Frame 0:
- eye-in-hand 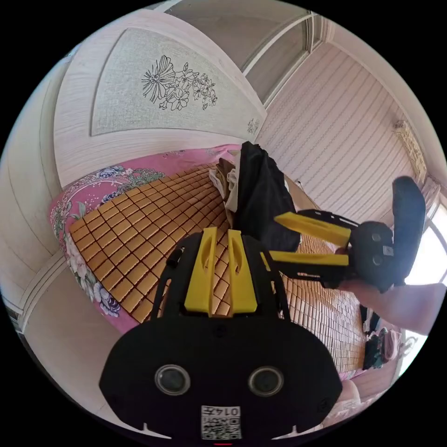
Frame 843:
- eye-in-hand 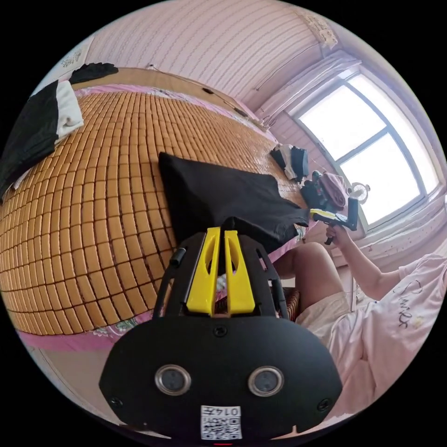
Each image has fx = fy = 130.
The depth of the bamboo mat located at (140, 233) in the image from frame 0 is 9.6 inches.
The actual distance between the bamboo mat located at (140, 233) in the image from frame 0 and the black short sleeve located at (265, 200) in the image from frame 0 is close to 13.0 inches.
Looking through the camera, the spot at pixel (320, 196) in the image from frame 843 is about 31.8 inches away.
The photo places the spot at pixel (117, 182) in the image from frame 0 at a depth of 11.2 inches.
